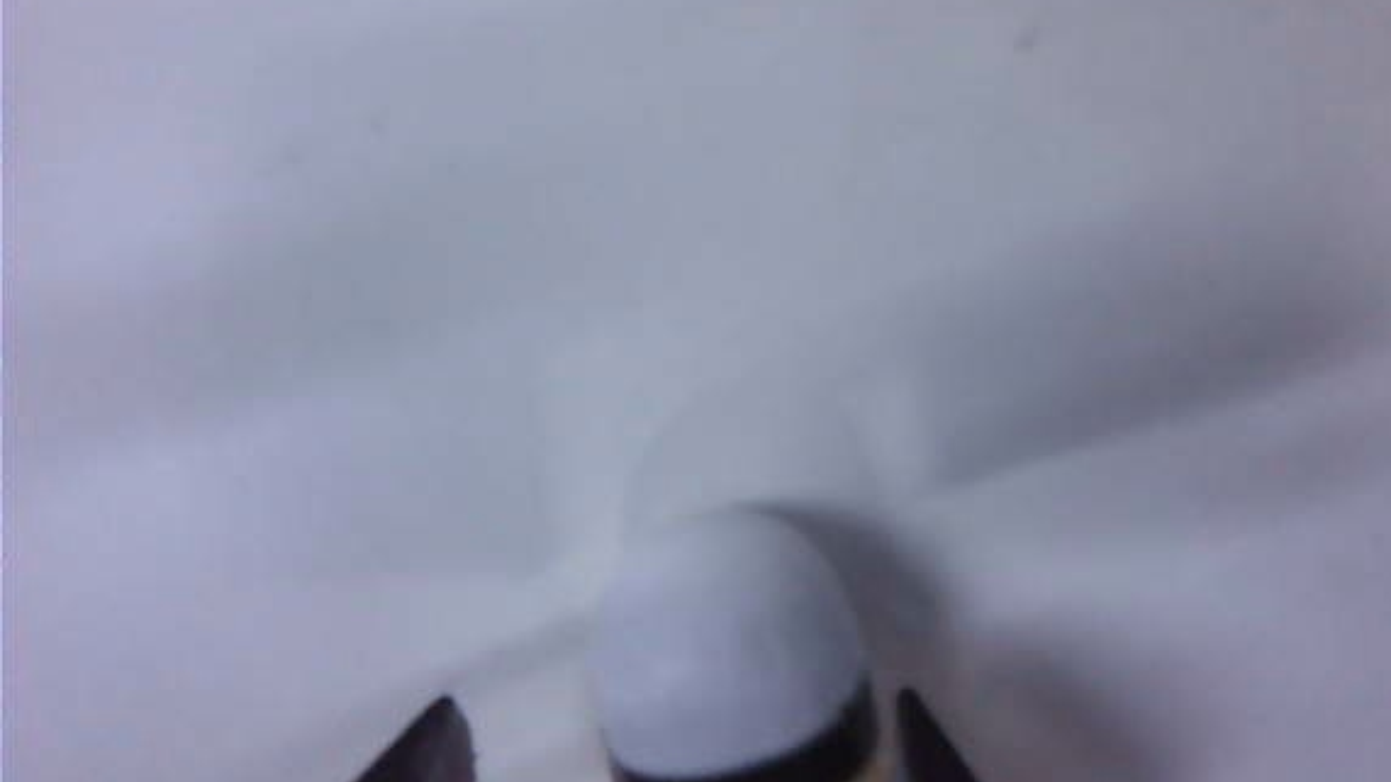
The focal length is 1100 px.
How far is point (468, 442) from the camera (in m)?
0.114
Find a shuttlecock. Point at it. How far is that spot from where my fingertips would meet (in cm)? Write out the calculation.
Where the fingertips would meet: pixel (690, 708), depth ~ 9.6 cm
Shuttlecock: pixel (739, 719), depth ~ 10.9 cm
Forward = object depth - fingertip depth = 10.9 - 9.6 = 1.3 cm
Right of the fingertips ~ 0.4 cm
Down from the fingertips ~ 0.7 cm
Total distance = sqrt(forward**2 + right**2 + down**2) = sqrt(1.3**2 + 0.4**2 + 0.7**2) = 1.5 cm
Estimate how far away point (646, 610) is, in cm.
12.1
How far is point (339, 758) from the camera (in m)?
0.121
